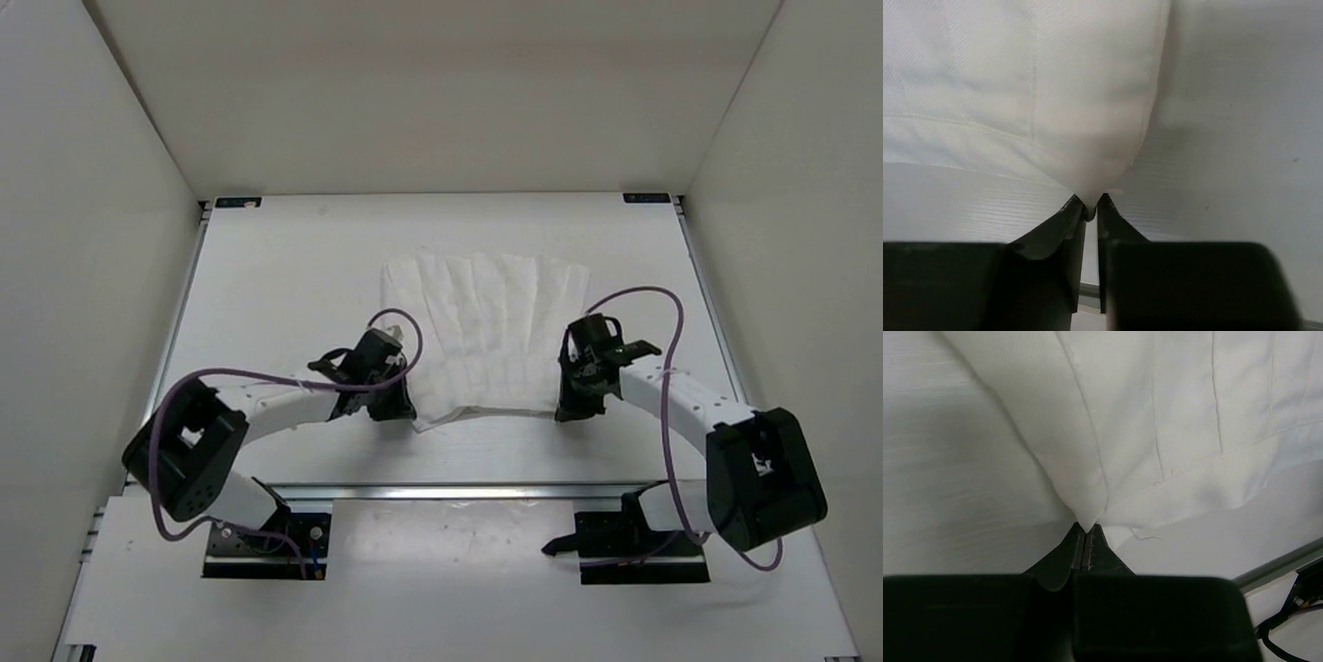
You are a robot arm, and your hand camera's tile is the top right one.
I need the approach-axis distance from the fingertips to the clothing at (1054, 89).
0.030 m.

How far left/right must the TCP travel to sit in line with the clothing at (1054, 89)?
0.017 m to the left.

